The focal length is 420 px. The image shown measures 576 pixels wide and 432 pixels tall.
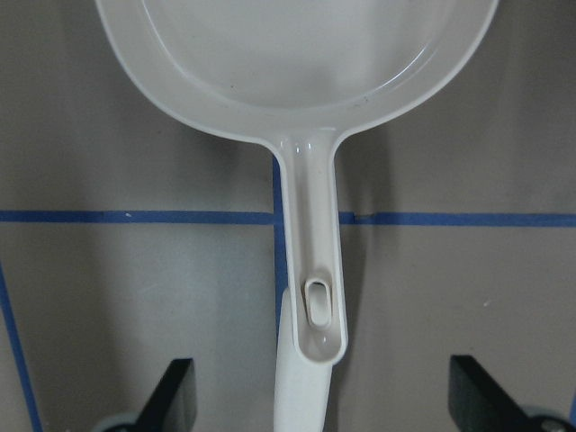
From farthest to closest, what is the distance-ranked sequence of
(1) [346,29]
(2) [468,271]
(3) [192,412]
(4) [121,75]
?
(2) [468,271] → (4) [121,75] → (1) [346,29] → (3) [192,412]

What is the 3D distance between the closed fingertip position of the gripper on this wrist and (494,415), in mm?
64

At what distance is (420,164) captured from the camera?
29.0 cm

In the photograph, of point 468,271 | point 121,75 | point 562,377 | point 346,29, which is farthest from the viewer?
point 562,377

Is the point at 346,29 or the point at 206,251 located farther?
the point at 206,251

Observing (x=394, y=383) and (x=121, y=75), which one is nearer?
(x=121, y=75)

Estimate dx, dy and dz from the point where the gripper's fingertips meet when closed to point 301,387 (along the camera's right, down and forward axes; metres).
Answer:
(-0.004, 0.059, 0.127)

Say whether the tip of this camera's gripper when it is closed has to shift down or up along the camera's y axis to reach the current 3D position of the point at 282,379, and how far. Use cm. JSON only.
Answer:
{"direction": "down", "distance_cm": 5.5}

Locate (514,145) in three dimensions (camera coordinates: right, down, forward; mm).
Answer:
(151, -48, 280)

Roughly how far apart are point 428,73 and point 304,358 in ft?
0.58

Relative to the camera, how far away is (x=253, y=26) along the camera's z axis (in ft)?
0.88

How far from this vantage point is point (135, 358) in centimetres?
36.3

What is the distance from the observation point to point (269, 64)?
27.3 cm

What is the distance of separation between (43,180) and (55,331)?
13.6cm

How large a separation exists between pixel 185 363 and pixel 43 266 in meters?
0.26

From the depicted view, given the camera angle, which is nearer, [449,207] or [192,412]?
[192,412]

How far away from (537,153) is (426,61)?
4.15 inches

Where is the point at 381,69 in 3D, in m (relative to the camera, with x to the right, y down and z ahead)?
(0.058, -0.093, 0.263)

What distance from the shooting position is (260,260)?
1.060 ft

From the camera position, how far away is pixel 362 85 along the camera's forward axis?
0.880ft

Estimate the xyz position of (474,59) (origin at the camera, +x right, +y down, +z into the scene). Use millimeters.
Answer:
(118, -100, 266)

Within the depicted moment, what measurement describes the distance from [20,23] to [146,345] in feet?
0.85

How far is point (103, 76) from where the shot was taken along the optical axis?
0.29m

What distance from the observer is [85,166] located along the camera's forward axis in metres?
0.31

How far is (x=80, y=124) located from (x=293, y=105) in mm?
155

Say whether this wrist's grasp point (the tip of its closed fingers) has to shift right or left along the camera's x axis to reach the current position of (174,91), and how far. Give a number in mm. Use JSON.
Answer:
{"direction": "left", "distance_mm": 79}

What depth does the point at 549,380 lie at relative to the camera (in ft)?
1.10
